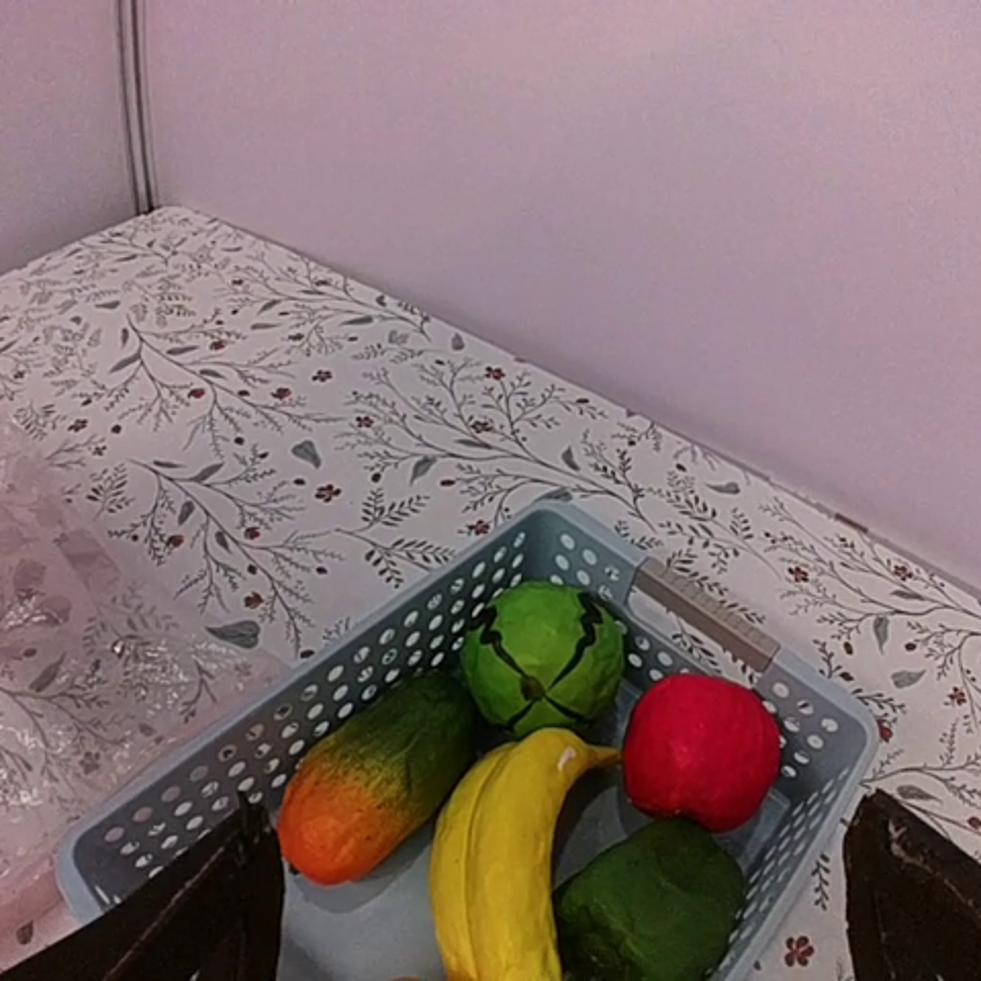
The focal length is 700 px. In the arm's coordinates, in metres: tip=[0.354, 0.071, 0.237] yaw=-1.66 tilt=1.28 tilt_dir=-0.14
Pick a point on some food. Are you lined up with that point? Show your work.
Food: pixel (540, 900)
Going straight down, the gripper lands: below the picture
Error right in the picture ≈ 0.017 m
Error up in the picture ≈ 0.033 m
Picture right, in the arm's axes = (cos(yaw), sin(yaw)) = (cos(-1.66), sin(-1.66)) = (-0.089, -0.996)
Picture up, in the arm's axes = (-sin(yaw), cos(yaw)) = (0.996, -0.089)
Move = error right × picture right + error up × picture up = 0.017 × (-0.089, -0.996) + 0.033 × (0.996, -0.089) = (0.031, -0.020) m
Target = tip + move = (0.354, 0.071) + (0.031, -0.020) = (0.385, 0.051) m
Length of the move = √(0.031² + (-0.020)²) = 0.037 m
Lined up (within 0.02 m)? 0.037 ≥ 0.02, so no
